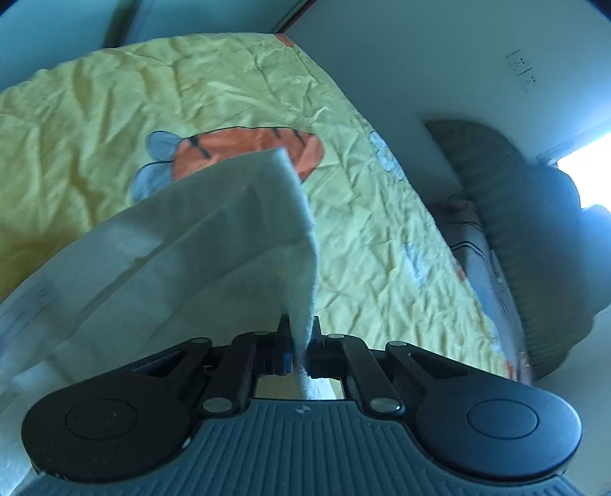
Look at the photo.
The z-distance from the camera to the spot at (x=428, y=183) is 45.9 in.
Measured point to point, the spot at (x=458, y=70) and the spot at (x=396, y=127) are 15.1 in apart.
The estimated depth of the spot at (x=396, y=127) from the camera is 42.7 in.
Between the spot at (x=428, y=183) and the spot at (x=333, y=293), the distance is 43.6 in.
